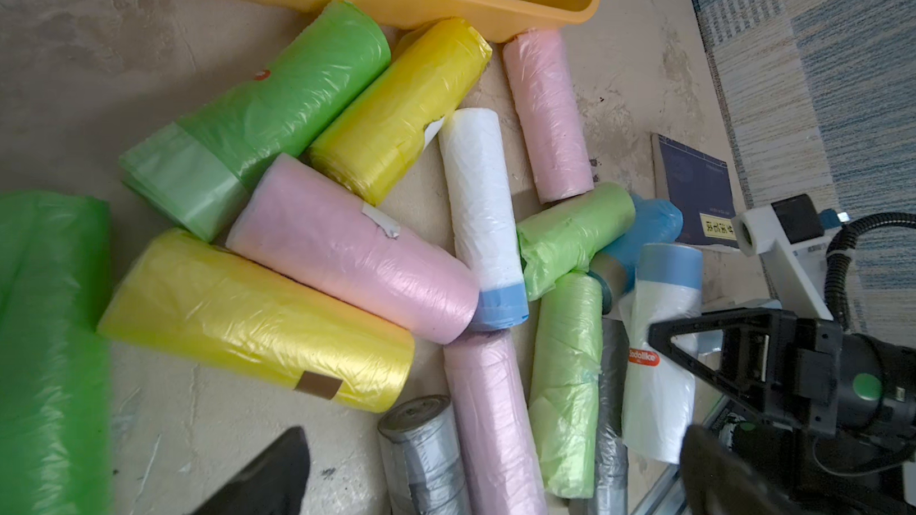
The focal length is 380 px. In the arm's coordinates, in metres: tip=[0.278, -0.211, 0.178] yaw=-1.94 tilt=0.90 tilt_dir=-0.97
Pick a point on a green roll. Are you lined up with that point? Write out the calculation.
Green roll: pixel (198, 165)
Going straight down, the gripper lands at: (359, 383)
Error right in the picture ≈ -0.078 m
Error up in the picture ≈ 0.091 m
Picture right, in the arm's axes = (cos(yaw), sin(yaw)) = (cos(-1.94), sin(-1.94)) = (-0.361, -0.933)
Picture up, in the arm's axes = (-sin(yaw), cos(yaw)) = (0.933, -0.361)
Move = error right × picture right + error up × picture up = -0.078 × (-0.361, -0.933) + 0.091 × (0.933, -0.361) = (0.113, 0.040) m
Goal = tip + move = (0.278, -0.211) + (0.113, 0.040) = (0.391, -0.171) m
Distance to move = √(0.113² + 0.040²) = 0.120 m
Lined up (within 0.02 m)? 0.120 ≥ 0.02, so no
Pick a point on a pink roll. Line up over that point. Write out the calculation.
Pink roll: pixel (307, 229)
Going straight down, the gripper lands at: (359, 383)
Error right in the picture ≈ -0.033 m
Error up in the picture ≈ 0.069 m
Picture right, in the arm's axes = (cos(yaw), sin(yaw)) = (cos(-1.94), sin(-1.94)) = (-0.361, -0.933)
Picture up, in the arm's axes = (-sin(yaw), cos(yaw)) = (0.933, -0.361)
Move = error right × picture right + error up × picture up = -0.033 × (-0.361, -0.933) + 0.069 × (0.933, -0.361) = (0.076, 0.006) m
Goal = tip + move = (0.278, -0.211) + (0.076, 0.006) = (0.354, -0.205) m
Distance to move = √(0.076² + 0.006²) = 0.076 m
Lined up to begin with (within 0.02 m)? 0.076 ≥ 0.02, so no
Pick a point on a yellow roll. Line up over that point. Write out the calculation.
Yellow roll: pixel (198, 303)
Going straight down, the gripper lands at: (359, 383)
Error right in the picture ≈ -0.069 m
Error up in the picture ≈ 0.034 m
Picture right, in the arm's axes = (cos(yaw), sin(yaw)) = (cos(-1.94), sin(-1.94)) = (-0.361, -0.933)
Picture up, in the arm's axes = (-sin(yaw), cos(yaw)) = (0.933, -0.361)
Move = error right × picture right + error up × picture up = -0.069 × (-0.361, -0.933) + 0.034 × (0.933, -0.361) = (0.057, 0.052) m
Goal = tip + move = (0.278, -0.211) + (0.057, 0.052) = (0.335, -0.159) m
Distance to move = √(0.057² + 0.052²) = 0.077 m
Lined up to begin with (within 0.02 m)? 0.077 ≥ 0.02, so no
